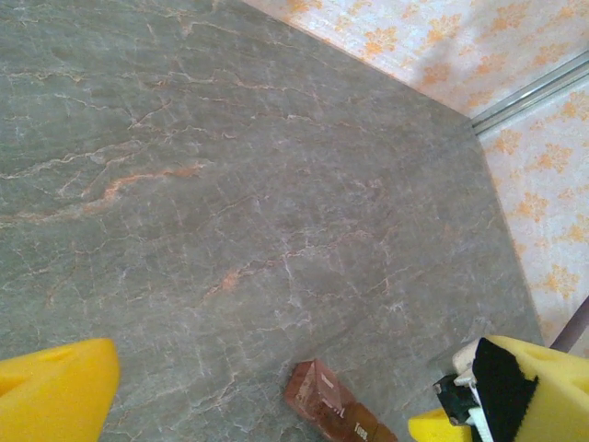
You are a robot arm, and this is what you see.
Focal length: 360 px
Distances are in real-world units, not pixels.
Now find how far the spot at pixel (263, 165) is from the spot at pixel (122, 147). Answer: As the crow flies, the spot at pixel (122, 147) to the spot at pixel (263, 165) is 13.2 cm.
Check whether the spot at pixel (507, 191) lies at a greater depth than the spot at pixel (122, 147). Yes or no? Answer: yes
Tell me whether the spot at pixel (413, 296) is closer to the camera than the spot at pixel (552, 399). Yes or no? Answer: no
So how far away from us is the spot at pixel (263, 165) in this picture? Answer: The z-distance from the camera to the spot at pixel (263, 165) is 36.4 cm.
What's the z-distance of the spot at pixel (424, 364) from the camera? Answer: In camera coordinates, the spot at pixel (424, 364) has a depth of 40.1 cm.
